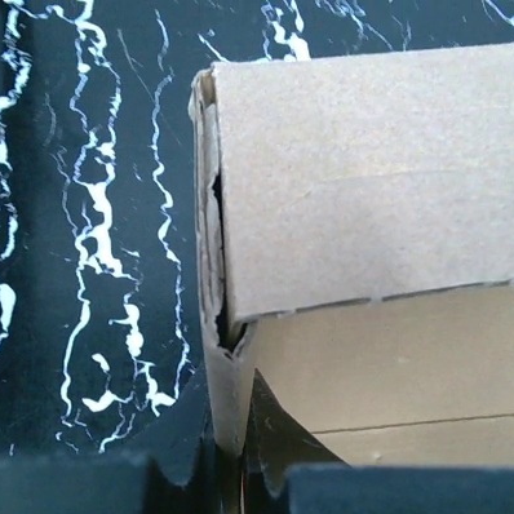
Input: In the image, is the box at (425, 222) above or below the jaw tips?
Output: Above.
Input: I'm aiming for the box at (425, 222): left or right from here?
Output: Right.
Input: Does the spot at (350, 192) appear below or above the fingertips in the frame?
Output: Above.
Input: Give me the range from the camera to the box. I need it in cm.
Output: 7.1 centimetres.
